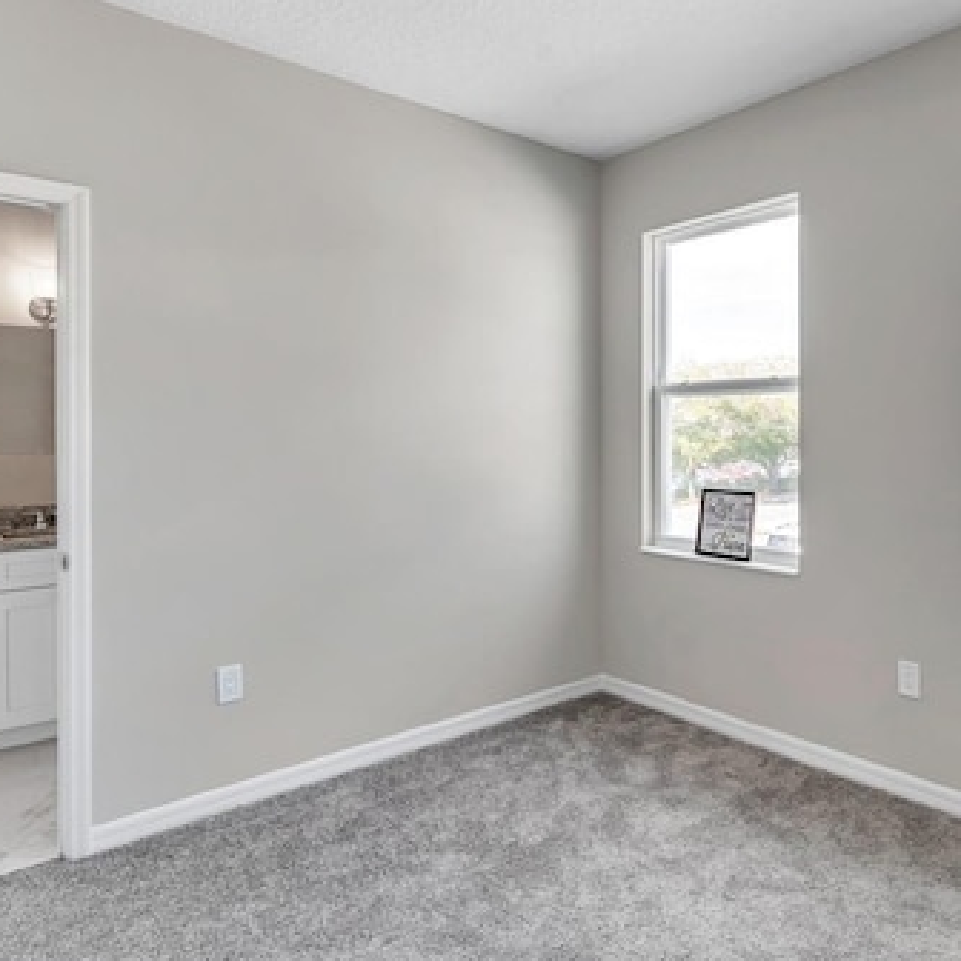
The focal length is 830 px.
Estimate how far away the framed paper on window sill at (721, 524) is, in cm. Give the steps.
Edge pixels: (726, 488), (726, 560)
True size ≈ 31.3 cm
Size in pixels = 560 − 488 = 72 px
Depth = focal length × true size / size in pixels = 830 × 31.3 / 72 = 360.8 cm
